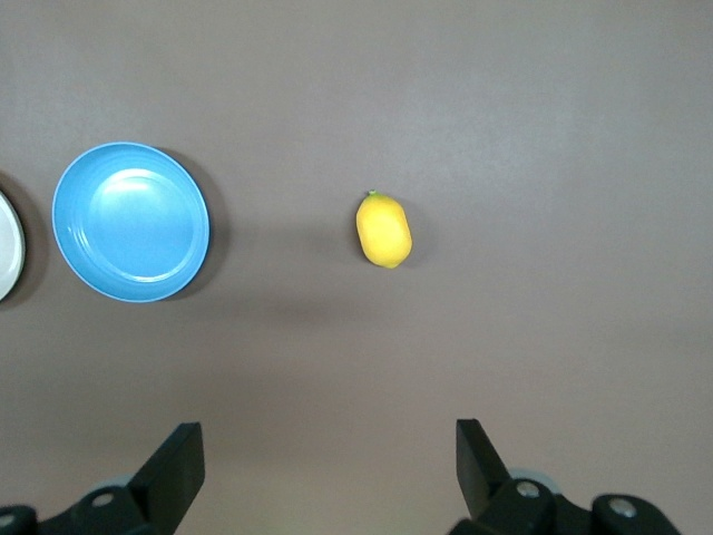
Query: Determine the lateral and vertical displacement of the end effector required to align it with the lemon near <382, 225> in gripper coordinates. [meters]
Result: It's 0.039 meters to the right and 0.071 meters up in the gripper's frame.
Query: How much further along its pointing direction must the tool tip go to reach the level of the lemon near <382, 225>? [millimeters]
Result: 318 millimeters.
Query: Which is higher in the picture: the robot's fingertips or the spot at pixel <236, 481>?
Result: The robot's fingertips are higher in the picture.
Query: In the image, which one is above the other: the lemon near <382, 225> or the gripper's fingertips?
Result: The lemon near <382, 225> appears above the gripper's fingertips in the image.
